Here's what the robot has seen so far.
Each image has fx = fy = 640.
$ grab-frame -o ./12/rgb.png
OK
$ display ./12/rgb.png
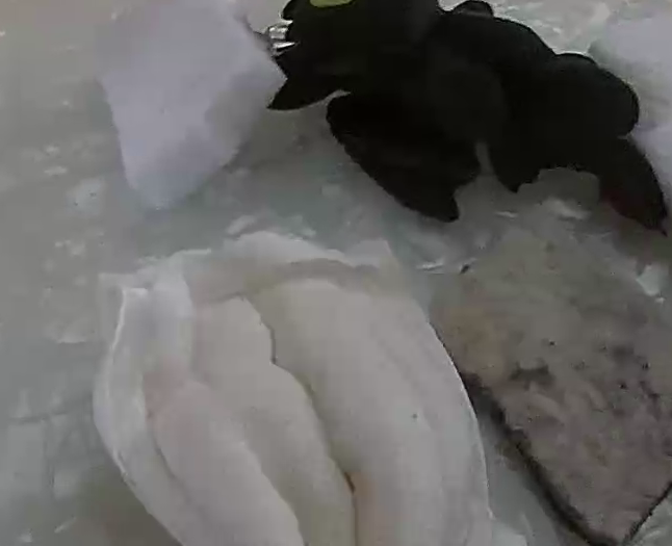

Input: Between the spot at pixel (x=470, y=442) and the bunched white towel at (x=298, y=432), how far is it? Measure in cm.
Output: around 3.6cm
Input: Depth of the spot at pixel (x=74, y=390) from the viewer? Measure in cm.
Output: around 15.8cm
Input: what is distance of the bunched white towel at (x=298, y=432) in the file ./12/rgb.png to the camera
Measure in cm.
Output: around 10.8cm
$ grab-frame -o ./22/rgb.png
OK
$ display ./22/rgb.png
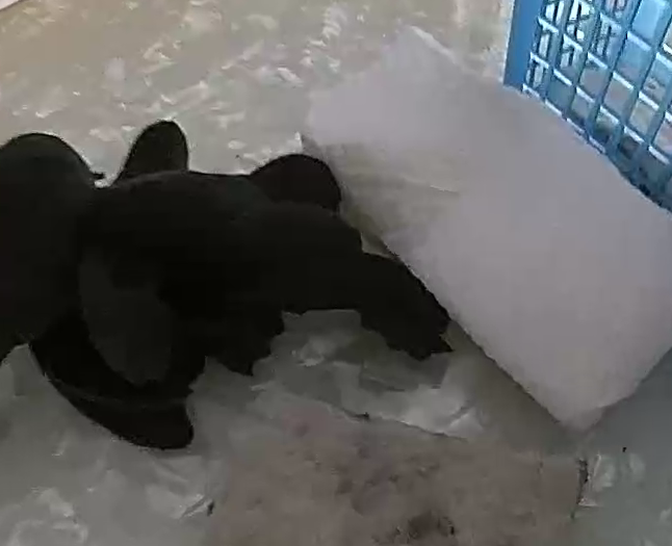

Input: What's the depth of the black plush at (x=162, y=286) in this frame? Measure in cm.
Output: around 16.4cm
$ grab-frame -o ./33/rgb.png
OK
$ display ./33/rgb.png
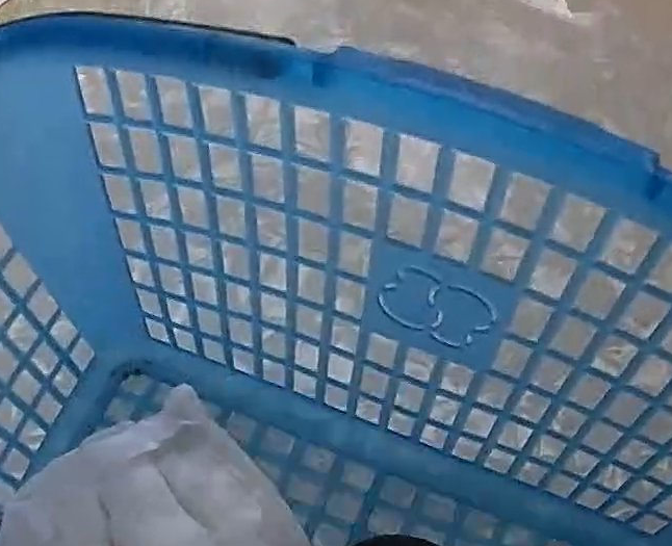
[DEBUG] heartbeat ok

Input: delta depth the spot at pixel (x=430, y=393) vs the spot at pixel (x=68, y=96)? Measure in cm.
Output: around 3.4cm
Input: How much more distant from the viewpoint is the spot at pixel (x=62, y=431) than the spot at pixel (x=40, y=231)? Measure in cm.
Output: around 3.0cm
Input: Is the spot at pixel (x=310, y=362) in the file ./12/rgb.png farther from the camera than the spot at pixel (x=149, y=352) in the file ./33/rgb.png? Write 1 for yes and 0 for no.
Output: 0
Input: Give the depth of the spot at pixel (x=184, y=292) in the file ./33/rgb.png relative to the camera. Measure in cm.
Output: around 18.8cm
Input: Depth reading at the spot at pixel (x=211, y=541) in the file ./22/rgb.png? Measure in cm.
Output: around 15.5cm
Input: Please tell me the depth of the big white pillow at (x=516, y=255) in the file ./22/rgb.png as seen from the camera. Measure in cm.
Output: around 18.1cm
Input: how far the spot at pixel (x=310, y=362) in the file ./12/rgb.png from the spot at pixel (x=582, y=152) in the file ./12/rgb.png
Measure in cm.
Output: around 14.0cm
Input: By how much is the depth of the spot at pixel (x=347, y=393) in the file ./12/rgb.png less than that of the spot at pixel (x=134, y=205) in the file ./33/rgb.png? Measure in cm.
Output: 5.4cm
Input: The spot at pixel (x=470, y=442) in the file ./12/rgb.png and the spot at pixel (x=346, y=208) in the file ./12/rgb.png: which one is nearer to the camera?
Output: the spot at pixel (x=470, y=442) in the file ./12/rgb.png
